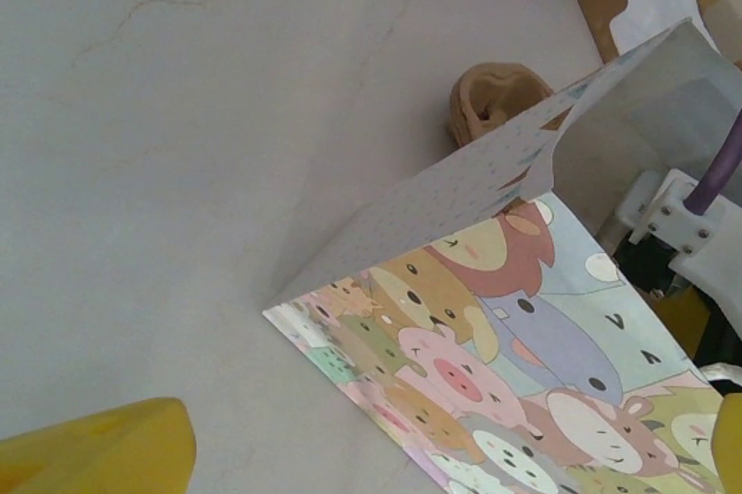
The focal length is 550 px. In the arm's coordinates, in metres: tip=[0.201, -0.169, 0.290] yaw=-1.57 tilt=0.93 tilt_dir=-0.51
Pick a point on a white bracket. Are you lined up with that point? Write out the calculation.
White bracket: at (727, 256)
Going straight down, the gripper lands at: (192, 413)
Gap right in the picture ≈ 0.139 m
Gap up in the picture ≈ 0.054 m
Picture right, in the arm's axes = (cos(yaw), sin(yaw)) = (cos(-1.57), sin(-1.57)) = (0.001, -1.000)
Picture up, in the arm's axes = (-sin(yaw), cos(yaw)) = (1.000, 0.001)
Move = gap right × picture right + gap up × picture up = 0.139 × (0.001, -1.000) + 0.054 × (1.000, 0.001) = (0.054, -0.139) m
Target = tip + move = (0.201, -0.169) + (0.054, -0.139) = (0.255, -0.308) m
Distance to move = √(0.054² + (-0.139)²) = 0.149 m
Lined up (within 0.02 m)? 0.149 ≥ 0.02, so no
